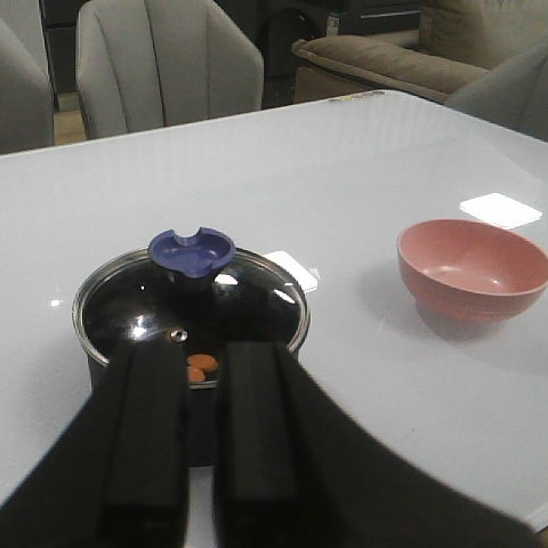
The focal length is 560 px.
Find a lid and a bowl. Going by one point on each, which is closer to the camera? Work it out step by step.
Lid: at (133, 299), depth ≈ 42.7 cm
Bowl: at (472, 271), depth ≈ 56.3 cm
Compare the depths: 42.7 < 56.3
Closer: lid
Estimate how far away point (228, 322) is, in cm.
41.1
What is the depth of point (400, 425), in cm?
42.2
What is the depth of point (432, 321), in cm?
52.4
